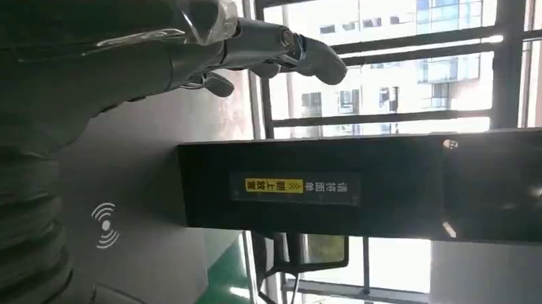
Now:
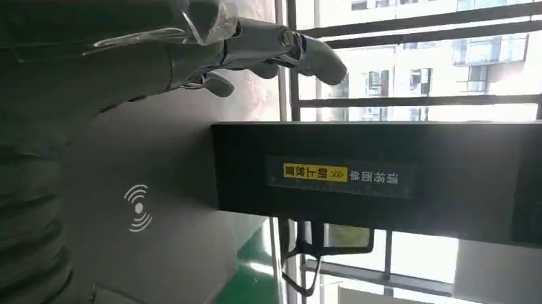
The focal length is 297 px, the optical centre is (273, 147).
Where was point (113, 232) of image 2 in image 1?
[80, 247]
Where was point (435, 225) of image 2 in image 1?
[381, 229]
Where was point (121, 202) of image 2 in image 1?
[89, 219]
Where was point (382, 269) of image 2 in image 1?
[362, 283]
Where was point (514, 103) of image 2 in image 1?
[472, 117]
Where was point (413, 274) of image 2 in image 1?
[390, 287]
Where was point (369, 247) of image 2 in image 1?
[344, 260]
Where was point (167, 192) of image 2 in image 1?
[134, 209]
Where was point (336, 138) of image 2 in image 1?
[292, 154]
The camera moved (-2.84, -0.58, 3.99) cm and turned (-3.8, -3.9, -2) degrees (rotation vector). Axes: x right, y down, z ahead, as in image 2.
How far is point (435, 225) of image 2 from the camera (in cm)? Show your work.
Match in image 1: (381, 229)
Lens distortion: small
With the camera's turn undone = (381, 229) rotated by (3.8, 3.9, 2) degrees = (400, 214)
Parallax in x = 400 - 435 = -35 px
Pixels from centre = 400 - 273 = 127 px
Depth = (focal length × move right - pixels from centre × move ahead) / parallax = (297 × (-2.84) - 127 × 3.99) / (-35) = (-843.48 - 506.73) / (-35) = -1350.21 / (-35) = 38.6 cm
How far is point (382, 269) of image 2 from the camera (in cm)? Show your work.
Match in image 1: (362, 283)
Lens distortion: small
With the camera's turn undone = (362, 283) rotated by (3.8, 3.9, 2) degrees = (377, 266)
Parallax in x = 377 - 382 = -5 px, too small to triangulate
Estimated depth ≈ 267.6 cm
